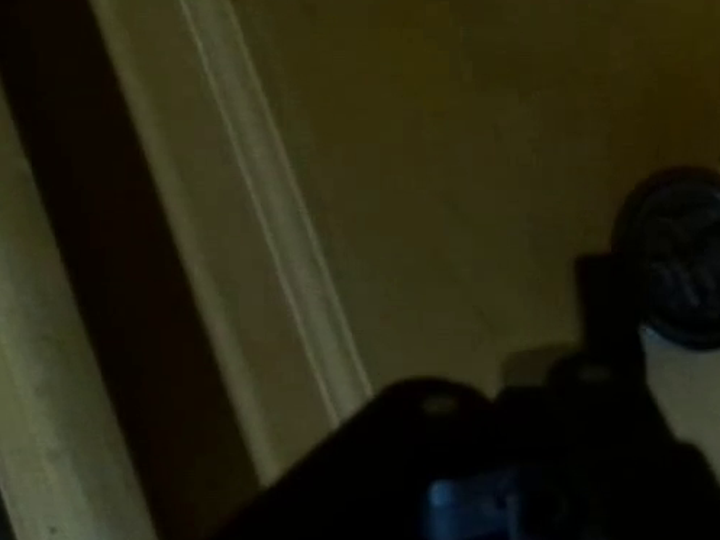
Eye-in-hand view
- At what distance from the camera does point (148, 35) appear? Use inches.
- Maybe 7.2 inches.
- Range to the drawer knob near (694, 248)? Use inches.
- Approximately 6.6 inches.
- depth of point (128, 230)
Use inches.
- Somewhere near 7.0 inches.
- What depth does the camera see point (293, 120) at? Use inches.
- Depth: 7.1 inches.
- What is the depth value of point (9, 439)? Use inches.
- About 6.9 inches.
- Check whether the distance from the camera to point (264, 117) exceeds 3 inches.
- Yes.
- Roughly how far is the drawer knob near (694, 248) from point (148, 35) in the actual scene? Use inches.
- roughly 3.8 inches
